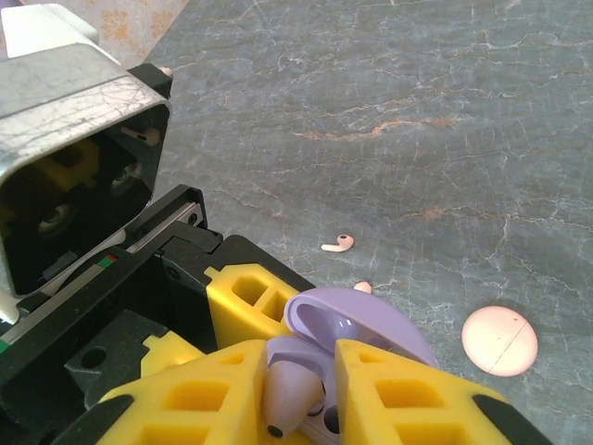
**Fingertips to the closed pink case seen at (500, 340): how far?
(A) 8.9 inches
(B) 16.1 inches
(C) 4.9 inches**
(A)

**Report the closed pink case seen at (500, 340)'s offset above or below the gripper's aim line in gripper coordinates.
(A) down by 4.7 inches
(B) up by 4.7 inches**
(A)

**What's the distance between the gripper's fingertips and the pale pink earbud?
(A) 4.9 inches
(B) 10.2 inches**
(B)

